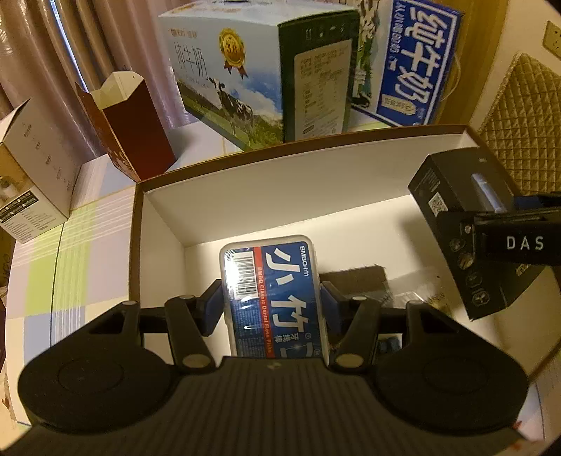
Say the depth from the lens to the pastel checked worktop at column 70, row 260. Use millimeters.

I'd estimate 263 millimeters.

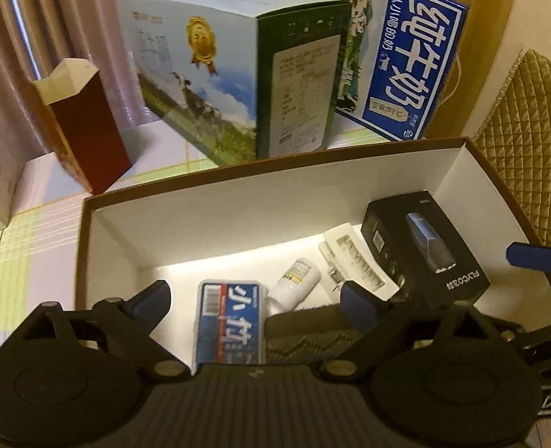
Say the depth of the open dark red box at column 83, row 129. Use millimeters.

I'd estimate 222 millimeters.

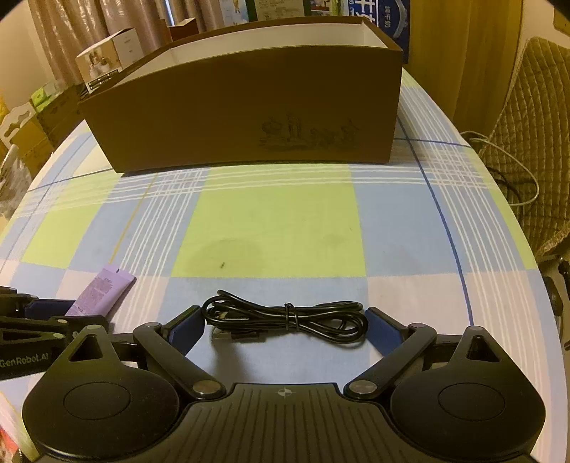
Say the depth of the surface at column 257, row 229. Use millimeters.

I'd estimate 204 millimeters.

